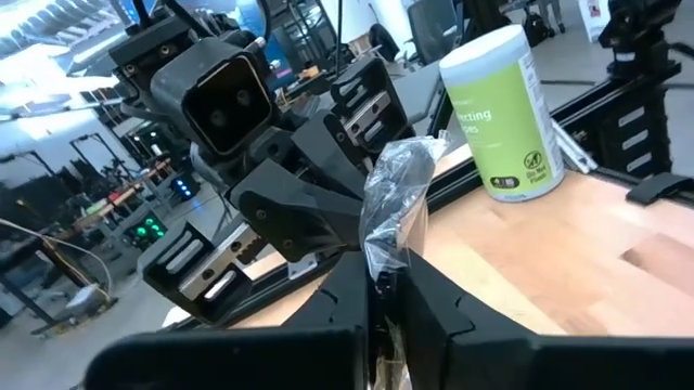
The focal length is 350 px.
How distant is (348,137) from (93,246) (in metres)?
5.037

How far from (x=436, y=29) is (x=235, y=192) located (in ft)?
11.782

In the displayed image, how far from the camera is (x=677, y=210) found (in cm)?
35.1

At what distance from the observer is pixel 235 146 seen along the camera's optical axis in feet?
0.658

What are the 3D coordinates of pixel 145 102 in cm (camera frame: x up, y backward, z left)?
(6.1, -22.3, 13.0)

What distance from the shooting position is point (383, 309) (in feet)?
0.289

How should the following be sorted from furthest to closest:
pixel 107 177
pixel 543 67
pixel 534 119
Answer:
pixel 107 177 > pixel 543 67 > pixel 534 119

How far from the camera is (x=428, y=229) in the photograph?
537 mm

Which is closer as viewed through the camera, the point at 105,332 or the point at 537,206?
the point at 537,206

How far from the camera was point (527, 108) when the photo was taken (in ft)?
1.401

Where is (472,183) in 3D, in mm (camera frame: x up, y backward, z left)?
(24, -570, -199)

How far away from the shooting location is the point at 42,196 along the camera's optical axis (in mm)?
4047

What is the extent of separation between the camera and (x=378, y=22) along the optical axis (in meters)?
4.811

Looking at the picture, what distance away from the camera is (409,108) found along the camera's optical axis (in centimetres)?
92.6

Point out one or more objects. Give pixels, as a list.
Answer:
- crinkled clear packet [396, 206]

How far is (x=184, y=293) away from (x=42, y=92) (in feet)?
20.942

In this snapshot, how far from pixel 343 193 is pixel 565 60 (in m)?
4.009

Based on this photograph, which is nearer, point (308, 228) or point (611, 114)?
point (308, 228)
